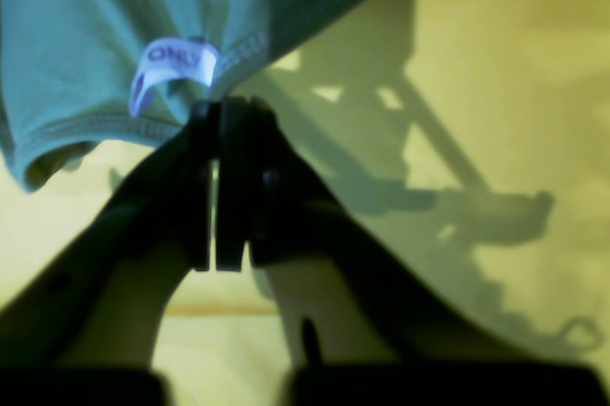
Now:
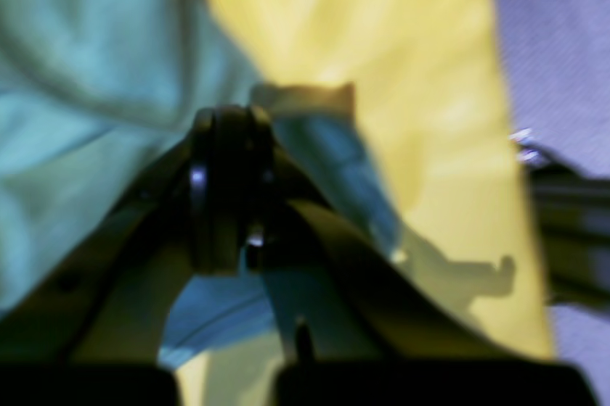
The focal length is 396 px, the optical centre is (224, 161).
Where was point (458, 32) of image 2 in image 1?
out of view
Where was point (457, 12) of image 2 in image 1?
out of view
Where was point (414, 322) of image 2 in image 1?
on the gripper
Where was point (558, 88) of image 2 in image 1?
out of view
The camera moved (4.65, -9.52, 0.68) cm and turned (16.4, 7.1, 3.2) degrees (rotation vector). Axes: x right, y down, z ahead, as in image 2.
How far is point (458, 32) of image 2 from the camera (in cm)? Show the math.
In image 1: out of view, so can't triangulate
Depth by eye ≈ 16.5 cm
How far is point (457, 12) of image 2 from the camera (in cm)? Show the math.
In image 1: out of view, so can't triangulate
Depth by eye ≈ 16.6 cm
